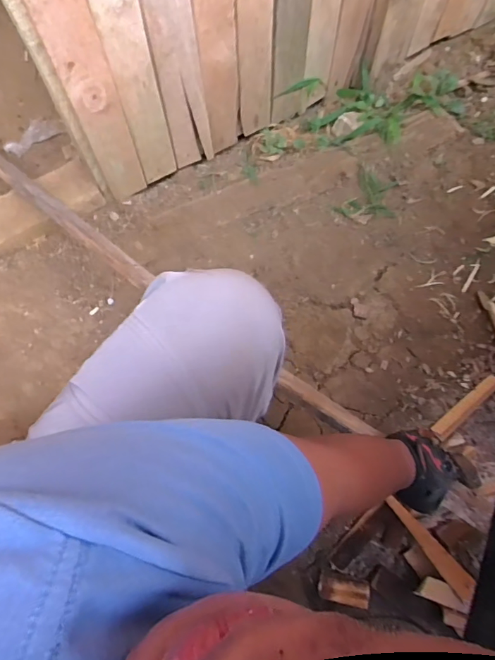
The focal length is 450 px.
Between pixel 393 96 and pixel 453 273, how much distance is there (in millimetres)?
573

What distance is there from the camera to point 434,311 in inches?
38.69

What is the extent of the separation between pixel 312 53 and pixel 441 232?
531 millimetres

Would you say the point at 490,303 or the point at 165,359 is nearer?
the point at 165,359

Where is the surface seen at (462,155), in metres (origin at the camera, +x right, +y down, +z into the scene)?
(0.563, -0.456, 1.169)

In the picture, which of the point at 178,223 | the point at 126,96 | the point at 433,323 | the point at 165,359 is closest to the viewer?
the point at 165,359

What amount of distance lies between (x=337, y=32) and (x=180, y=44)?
16.61 inches

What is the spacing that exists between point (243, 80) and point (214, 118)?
0.104 m

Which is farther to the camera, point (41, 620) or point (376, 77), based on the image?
point (376, 77)

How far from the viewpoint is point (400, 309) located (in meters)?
0.982

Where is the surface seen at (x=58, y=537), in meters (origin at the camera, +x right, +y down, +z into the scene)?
(-0.055, 0.060, 0.130)

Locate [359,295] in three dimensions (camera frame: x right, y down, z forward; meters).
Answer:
(0.255, -0.077, 1.012)

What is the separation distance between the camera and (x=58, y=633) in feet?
0.386

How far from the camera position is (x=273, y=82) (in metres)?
1.063

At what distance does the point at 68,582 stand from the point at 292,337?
865mm

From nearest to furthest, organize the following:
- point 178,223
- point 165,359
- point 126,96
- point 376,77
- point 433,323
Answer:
point 165,359
point 126,96
point 433,323
point 178,223
point 376,77

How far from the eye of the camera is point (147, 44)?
32.39 inches

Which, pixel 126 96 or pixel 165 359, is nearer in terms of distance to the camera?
pixel 165 359

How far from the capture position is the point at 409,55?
1268 mm

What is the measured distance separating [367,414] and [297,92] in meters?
0.822

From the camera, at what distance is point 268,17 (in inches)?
35.93

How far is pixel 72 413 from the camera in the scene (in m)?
0.412

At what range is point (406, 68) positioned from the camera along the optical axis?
1.279 metres
